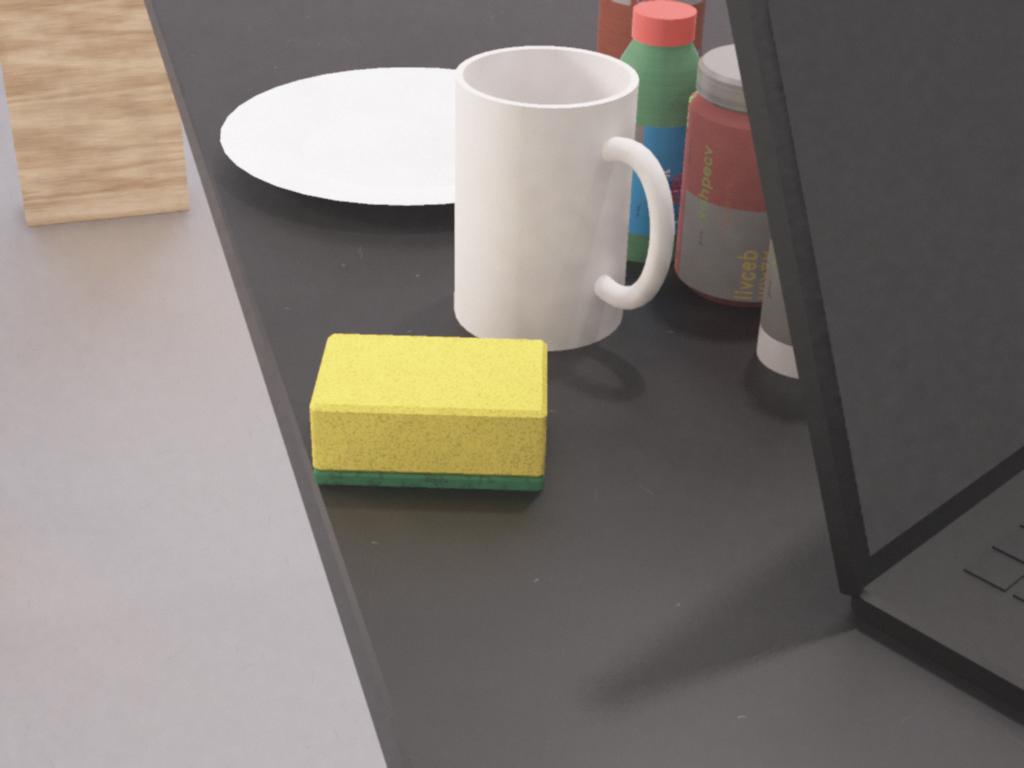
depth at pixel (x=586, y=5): 1.113 m
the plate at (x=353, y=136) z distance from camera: 0.864 m
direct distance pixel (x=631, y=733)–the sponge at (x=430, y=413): 0.150 m
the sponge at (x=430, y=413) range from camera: 0.547 m
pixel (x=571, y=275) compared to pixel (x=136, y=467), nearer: pixel (x=571, y=275)
